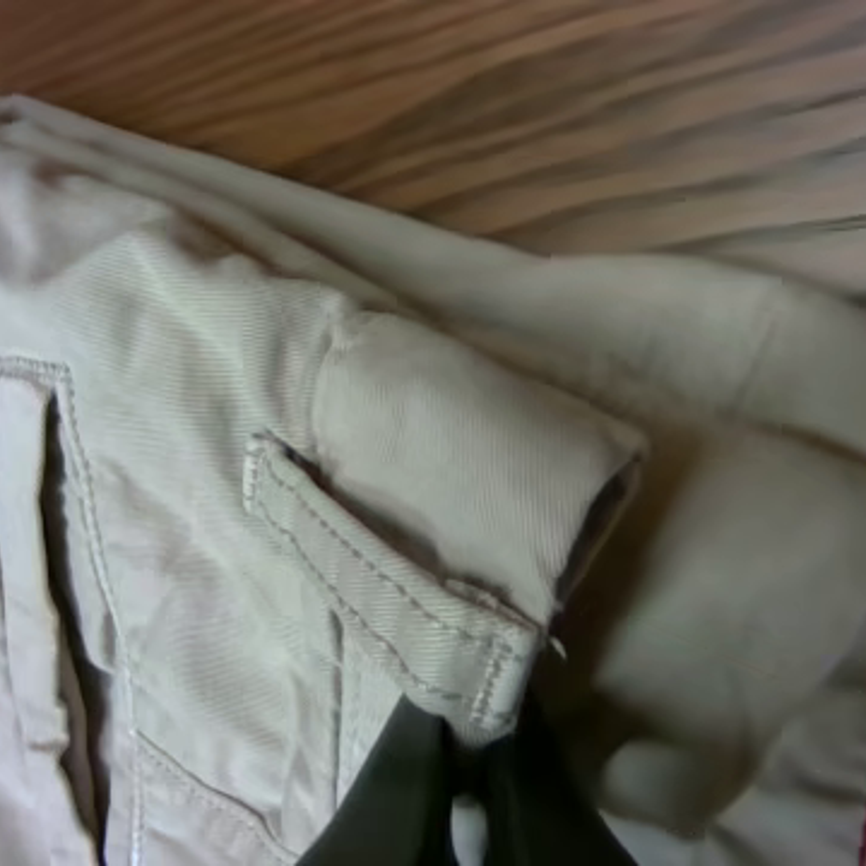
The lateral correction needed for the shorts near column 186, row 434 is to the left.
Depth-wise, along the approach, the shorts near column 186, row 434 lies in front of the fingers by 0.047 m.
